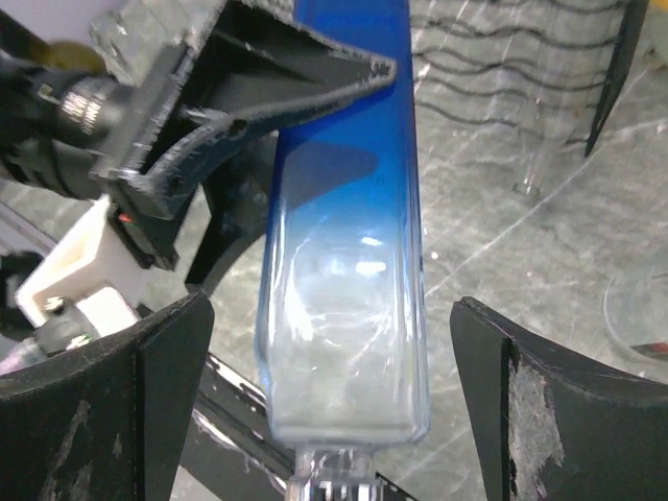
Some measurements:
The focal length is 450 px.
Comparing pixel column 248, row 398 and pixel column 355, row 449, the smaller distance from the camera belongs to pixel column 355, row 449.
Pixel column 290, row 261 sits 18.1 centimeters from the camera.
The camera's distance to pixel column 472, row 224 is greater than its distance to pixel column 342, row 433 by 32.6 centimeters.
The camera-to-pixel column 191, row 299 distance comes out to 13.9 centimeters.
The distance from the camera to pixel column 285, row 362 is 16.8 centimeters.
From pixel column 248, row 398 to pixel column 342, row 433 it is 37.7 centimeters.
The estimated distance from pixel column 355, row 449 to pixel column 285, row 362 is 4.0 centimeters.
